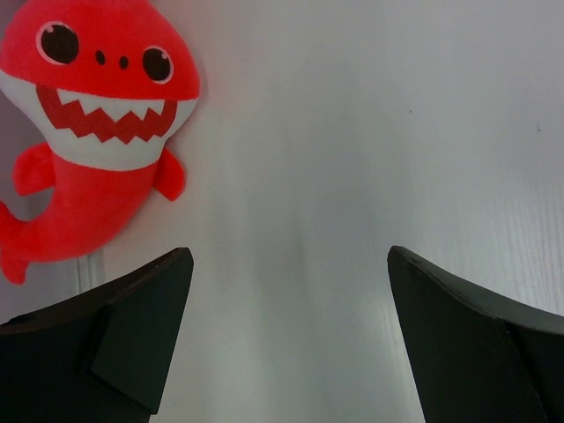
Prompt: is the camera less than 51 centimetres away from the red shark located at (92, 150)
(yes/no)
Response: Yes

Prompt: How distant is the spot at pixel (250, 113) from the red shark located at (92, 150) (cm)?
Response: About 11.7 centimetres

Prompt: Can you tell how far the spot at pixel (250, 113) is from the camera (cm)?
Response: About 27.4 centimetres

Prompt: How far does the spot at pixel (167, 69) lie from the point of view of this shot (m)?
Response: About 0.230 metres

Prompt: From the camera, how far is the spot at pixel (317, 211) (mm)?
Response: About 259 millimetres

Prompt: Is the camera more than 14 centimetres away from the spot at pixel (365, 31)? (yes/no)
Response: Yes

